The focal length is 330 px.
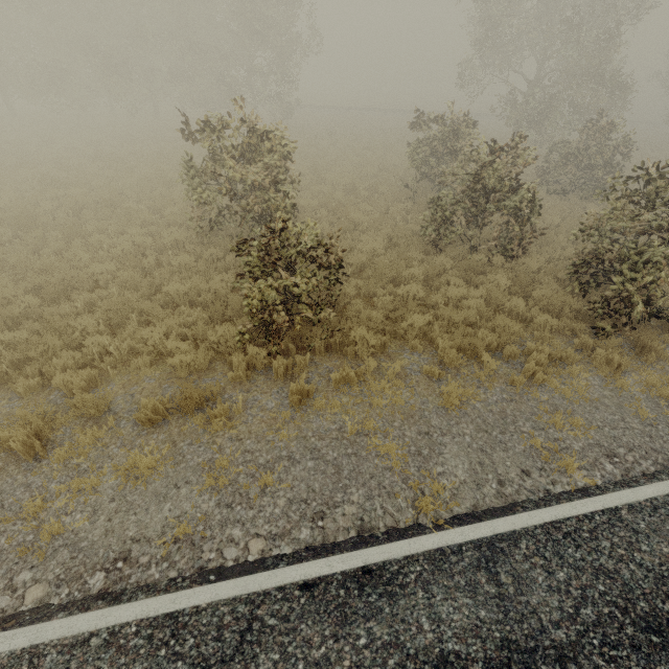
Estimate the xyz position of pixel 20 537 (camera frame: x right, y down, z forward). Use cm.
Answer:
(-380, 246, 404)

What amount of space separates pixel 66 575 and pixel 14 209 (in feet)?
40.6

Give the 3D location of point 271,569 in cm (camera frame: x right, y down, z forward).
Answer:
(-72, 266, 380)

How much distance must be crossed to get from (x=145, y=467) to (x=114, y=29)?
31817 mm

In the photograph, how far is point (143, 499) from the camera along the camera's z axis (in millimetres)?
4461

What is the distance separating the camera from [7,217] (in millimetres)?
10828

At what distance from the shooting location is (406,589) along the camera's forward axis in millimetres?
3672

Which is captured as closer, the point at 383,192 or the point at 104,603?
the point at 104,603

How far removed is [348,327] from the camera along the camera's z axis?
23.0 feet

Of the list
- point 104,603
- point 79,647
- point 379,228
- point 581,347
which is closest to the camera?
point 79,647

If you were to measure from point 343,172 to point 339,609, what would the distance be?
17728 millimetres

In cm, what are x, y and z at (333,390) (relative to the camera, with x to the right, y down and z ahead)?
(-1, 102, 611)

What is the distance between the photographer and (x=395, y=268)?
9.41m

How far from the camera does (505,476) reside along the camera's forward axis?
16.2 ft

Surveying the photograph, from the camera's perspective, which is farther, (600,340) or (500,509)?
(600,340)

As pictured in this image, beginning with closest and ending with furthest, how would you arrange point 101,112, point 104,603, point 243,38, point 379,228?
point 104,603 < point 379,228 < point 243,38 < point 101,112

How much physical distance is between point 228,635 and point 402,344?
5550mm

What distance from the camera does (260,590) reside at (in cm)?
362

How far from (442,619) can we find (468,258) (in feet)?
29.3

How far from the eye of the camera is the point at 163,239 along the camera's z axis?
32.3 ft

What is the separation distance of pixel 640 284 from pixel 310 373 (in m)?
6.93

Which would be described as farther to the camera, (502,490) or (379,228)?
(379,228)

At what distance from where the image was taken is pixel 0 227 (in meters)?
10.1
